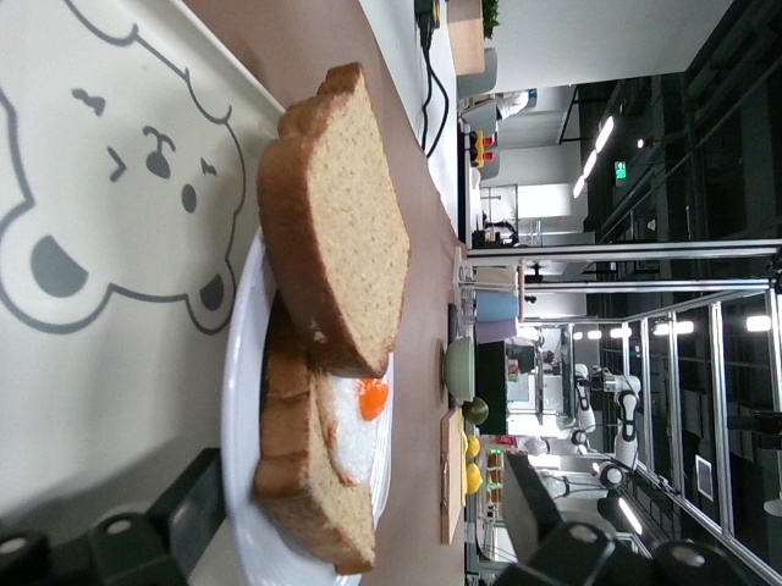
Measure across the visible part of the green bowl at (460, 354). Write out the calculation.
Physical span ~ 11.8 cm
Edges: (457, 340), (459, 398)
Span in the image = sqrt((459 - 457)**2 + (398 - 340)**2) = 58 px
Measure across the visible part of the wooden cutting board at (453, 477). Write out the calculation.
Physical span ~ 24.9 cm
Edges: (452, 410), (454, 534)
Span in the image = sqrt((454 - 452)**2 + (534 - 410)**2) = 124 px
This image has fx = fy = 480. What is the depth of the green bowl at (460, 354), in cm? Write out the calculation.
Distance = focal length * physical span / span in the image = 480 * 11.8 / 58 = 97.7 cm
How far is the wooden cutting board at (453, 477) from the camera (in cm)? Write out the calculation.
Distance = focal length * physical span / span in the image = 480 * 24.9 / 124 = 96.4 cm
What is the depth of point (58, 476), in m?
0.12
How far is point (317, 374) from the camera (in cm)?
19.1
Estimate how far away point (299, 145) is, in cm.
16.2
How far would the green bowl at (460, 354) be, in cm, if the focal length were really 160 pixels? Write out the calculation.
Distance = focal length * physical span / span in the image = 160 * 11.8 / 58 = 32.6 cm
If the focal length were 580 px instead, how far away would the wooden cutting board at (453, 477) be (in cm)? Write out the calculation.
Distance = focal length * physical span / span in the image = 580 * 24.9 / 124 = 116.5 cm
